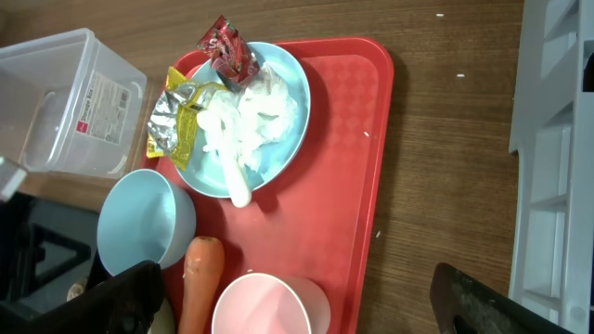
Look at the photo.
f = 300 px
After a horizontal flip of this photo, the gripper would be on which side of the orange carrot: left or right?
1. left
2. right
1
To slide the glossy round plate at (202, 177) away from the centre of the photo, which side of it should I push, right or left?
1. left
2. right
2
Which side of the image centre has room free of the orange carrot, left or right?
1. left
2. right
2
